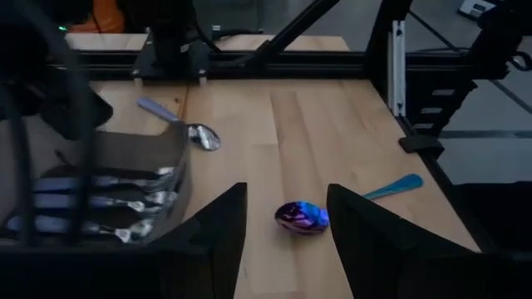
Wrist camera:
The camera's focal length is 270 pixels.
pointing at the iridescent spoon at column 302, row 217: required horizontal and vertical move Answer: 2.3 cm to the right; 9.6 cm down
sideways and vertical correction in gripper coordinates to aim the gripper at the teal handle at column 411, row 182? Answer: 16.9 cm to the right; 9.5 cm down
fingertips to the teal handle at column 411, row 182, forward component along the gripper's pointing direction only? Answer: approx. 20.7 cm
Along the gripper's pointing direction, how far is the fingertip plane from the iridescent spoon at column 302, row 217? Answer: approx. 13.2 cm
